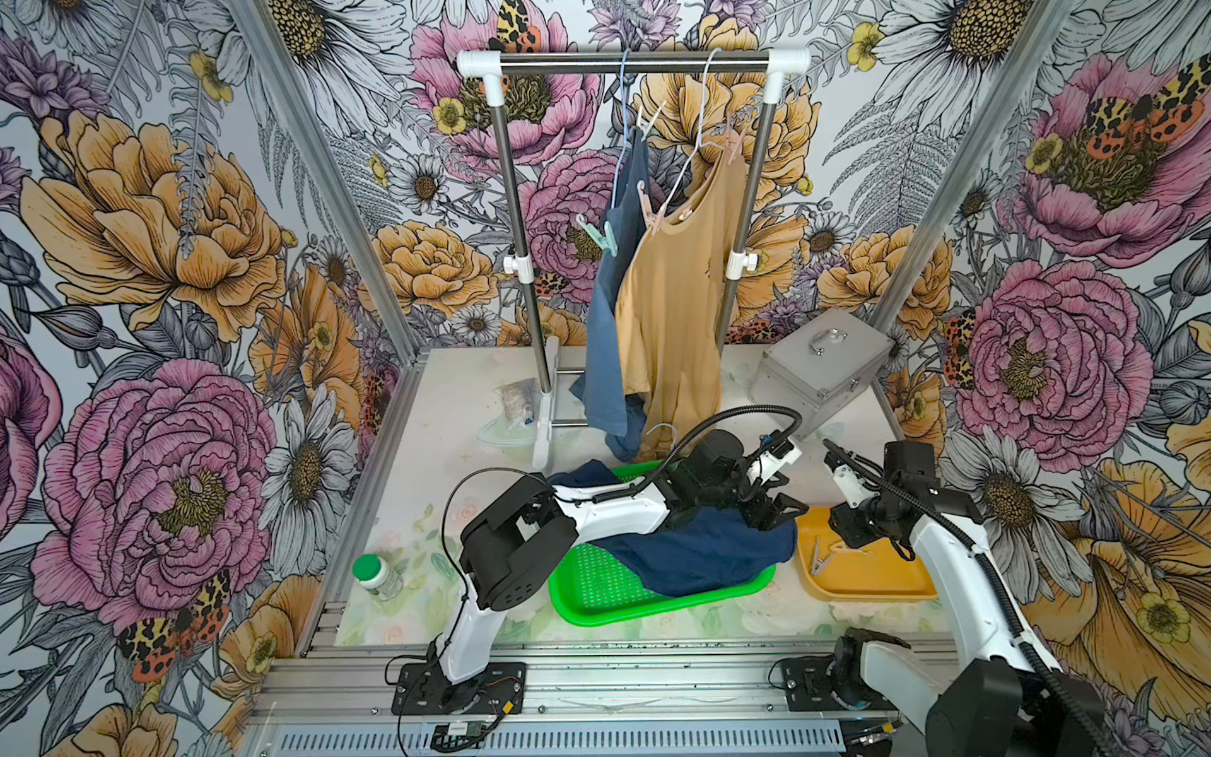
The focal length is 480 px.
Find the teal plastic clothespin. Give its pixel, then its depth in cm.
(607, 240), 63.0 cm
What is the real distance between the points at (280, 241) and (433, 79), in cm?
37.6
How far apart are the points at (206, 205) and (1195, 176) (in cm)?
124.1
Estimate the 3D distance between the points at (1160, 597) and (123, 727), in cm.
125.1
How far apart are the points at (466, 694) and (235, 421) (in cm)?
51.5
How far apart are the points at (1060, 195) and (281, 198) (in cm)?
124.1
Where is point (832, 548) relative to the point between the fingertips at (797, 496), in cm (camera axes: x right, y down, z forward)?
10.2, 11.9, 9.9
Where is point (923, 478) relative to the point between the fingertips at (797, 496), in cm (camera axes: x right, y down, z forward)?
11.3, -5.6, -14.8
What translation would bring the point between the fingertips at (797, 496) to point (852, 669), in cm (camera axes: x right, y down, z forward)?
3.2, 21.7, -12.0
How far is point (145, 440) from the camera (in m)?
0.572
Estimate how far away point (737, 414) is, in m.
0.616
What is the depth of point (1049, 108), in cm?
74.8
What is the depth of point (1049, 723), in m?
0.416
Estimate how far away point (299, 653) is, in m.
0.831
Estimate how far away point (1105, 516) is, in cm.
66.6
